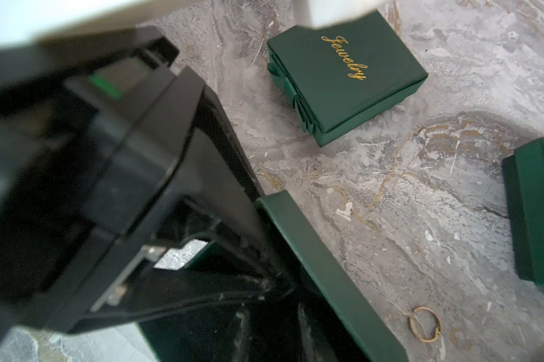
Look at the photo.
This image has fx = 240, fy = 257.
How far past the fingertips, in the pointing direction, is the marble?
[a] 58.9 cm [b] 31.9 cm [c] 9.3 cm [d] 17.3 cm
[d] 17.3 cm

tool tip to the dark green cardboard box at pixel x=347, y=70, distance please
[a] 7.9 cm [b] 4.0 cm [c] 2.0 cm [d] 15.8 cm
[d] 15.8 cm

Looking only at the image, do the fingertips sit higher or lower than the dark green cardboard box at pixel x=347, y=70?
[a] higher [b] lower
[b] lower

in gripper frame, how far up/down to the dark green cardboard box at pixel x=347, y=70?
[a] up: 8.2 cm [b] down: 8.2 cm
[a] up: 8.2 cm

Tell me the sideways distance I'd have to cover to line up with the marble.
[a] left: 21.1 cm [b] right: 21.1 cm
[b] right: 21.1 cm

